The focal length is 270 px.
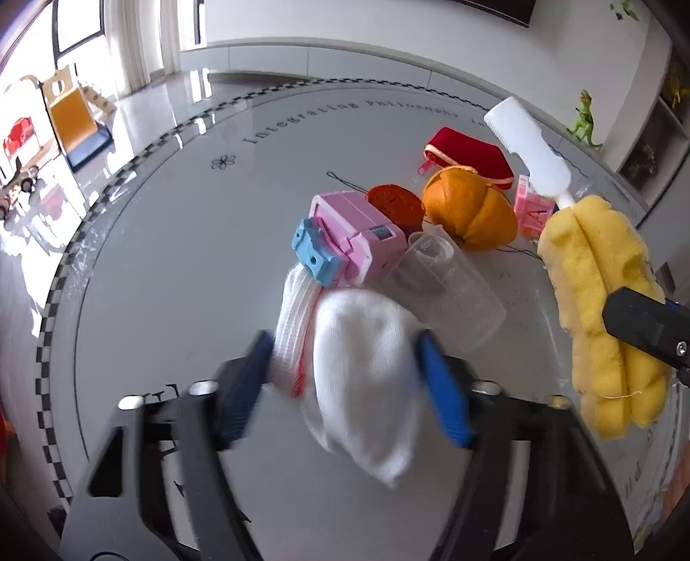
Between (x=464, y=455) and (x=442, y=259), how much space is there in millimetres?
97

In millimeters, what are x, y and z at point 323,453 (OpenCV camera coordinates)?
(-10, 76, 97)

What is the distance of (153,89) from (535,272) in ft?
10.512

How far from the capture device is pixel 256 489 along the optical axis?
83 millimetres

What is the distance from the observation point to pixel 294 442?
0.098 m

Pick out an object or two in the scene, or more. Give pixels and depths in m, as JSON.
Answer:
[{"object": "round table", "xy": [173, 259], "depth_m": 0.141}]

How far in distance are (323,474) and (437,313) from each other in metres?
0.090

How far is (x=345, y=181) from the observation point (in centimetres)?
19.7

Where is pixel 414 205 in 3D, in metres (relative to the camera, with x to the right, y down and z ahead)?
(0.038, -0.040, 0.143)

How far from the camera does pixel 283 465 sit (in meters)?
0.091

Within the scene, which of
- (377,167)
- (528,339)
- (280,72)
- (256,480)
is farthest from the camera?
(280,72)

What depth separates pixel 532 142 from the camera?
0.088m

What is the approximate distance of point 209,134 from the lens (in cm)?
22.8

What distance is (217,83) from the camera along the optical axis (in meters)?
1.569

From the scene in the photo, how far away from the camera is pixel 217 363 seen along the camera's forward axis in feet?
0.369

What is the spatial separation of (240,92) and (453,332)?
1.951m

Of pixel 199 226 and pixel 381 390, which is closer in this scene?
pixel 381 390
